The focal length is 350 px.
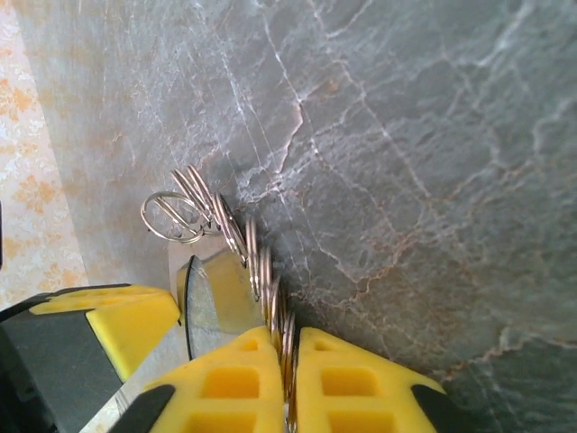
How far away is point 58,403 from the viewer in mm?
151

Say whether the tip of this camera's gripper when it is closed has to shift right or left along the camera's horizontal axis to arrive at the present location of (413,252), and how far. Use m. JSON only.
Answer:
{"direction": "right", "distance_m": 0.022}

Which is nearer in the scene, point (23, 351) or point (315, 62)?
point (315, 62)

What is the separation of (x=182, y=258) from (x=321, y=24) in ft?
0.408

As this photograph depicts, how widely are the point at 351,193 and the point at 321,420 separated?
4.2cm

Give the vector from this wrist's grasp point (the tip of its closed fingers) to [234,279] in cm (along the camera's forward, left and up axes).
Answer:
(2.9, 2.0, 1.2)

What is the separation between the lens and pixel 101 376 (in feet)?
0.499

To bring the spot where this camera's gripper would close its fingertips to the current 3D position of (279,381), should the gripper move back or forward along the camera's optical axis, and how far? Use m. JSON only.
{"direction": "back", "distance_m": 0.028}

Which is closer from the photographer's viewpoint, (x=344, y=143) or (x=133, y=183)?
(x=344, y=143)

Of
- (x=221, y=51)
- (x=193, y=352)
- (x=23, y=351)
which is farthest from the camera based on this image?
(x=193, y=352)

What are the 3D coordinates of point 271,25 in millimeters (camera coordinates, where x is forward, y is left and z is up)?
(80, 5, 43)

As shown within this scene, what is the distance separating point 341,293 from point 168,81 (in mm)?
103

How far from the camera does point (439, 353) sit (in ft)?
0.212

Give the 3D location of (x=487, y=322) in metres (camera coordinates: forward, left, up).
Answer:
(0.056, -0.031, -0.017)

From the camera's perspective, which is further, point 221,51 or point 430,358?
point 221,51

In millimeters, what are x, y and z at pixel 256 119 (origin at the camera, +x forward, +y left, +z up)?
(93, 9, 25)

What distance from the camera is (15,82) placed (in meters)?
0.527

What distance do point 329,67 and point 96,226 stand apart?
0.337 meters

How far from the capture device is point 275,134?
8.8 cm

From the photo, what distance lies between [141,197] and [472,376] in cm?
18.1

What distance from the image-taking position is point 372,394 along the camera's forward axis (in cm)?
6.7

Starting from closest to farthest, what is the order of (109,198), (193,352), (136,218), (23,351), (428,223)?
1. (428,223)
2. (23,351)
3. (193,352)
4. (136,218)
5. (109,198)

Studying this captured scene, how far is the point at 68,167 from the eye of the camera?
0.403 m

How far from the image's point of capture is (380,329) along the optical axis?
0.246ft

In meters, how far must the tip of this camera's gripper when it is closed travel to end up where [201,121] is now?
0.077

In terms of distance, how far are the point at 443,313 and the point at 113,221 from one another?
0.876 ft

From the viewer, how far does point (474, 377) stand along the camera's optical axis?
0.197 ft
